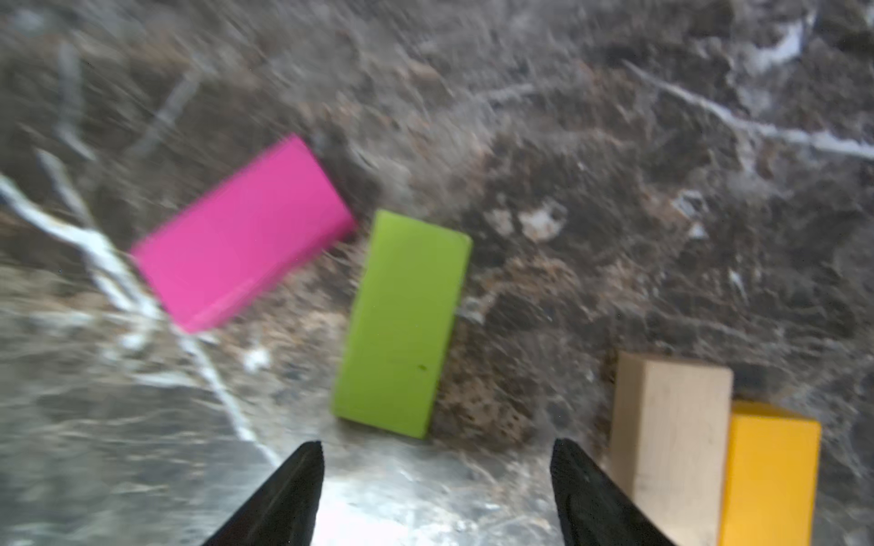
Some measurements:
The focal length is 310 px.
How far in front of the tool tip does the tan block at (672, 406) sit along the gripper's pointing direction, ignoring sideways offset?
0.9 cm
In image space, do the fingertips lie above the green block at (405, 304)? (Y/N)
N
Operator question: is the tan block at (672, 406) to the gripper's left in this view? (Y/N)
N
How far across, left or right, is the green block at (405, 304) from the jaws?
0.9 cm to the left
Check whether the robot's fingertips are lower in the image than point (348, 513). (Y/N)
N
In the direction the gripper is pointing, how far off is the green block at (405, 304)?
1.9 cm
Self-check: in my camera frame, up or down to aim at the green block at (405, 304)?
up
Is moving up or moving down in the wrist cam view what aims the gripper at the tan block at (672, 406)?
up
